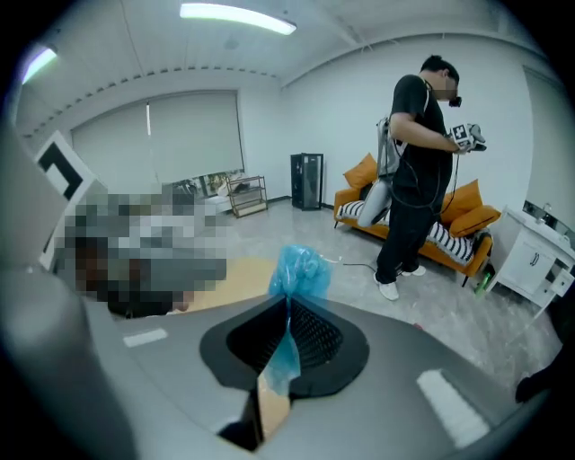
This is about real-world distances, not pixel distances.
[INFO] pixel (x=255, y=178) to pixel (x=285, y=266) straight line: 2.6 metres
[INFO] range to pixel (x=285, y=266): 0.1 metres
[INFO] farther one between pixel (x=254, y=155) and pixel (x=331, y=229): Pixel (x=254, y=155)
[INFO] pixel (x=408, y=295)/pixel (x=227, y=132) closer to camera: Pixel (x=408, y=295)
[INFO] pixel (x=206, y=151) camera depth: 2.2 metres
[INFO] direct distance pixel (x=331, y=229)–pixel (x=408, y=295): 1.2 metres
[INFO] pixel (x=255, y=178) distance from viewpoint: 2.5 metres
